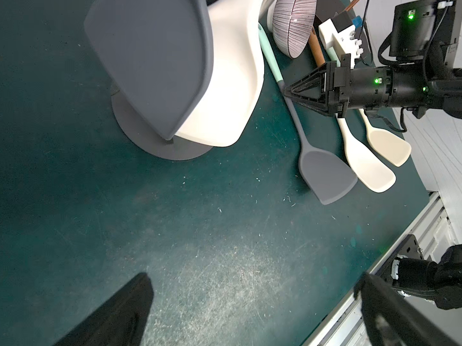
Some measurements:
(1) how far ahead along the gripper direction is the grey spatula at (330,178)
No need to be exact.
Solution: 24 cm.
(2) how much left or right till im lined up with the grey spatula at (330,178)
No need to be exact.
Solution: Right by 12 cm.
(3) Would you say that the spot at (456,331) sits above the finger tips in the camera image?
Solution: No.
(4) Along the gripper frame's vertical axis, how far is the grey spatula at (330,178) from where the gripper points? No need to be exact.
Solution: Down by 9 cm.
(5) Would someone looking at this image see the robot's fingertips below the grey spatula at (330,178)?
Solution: Yes.
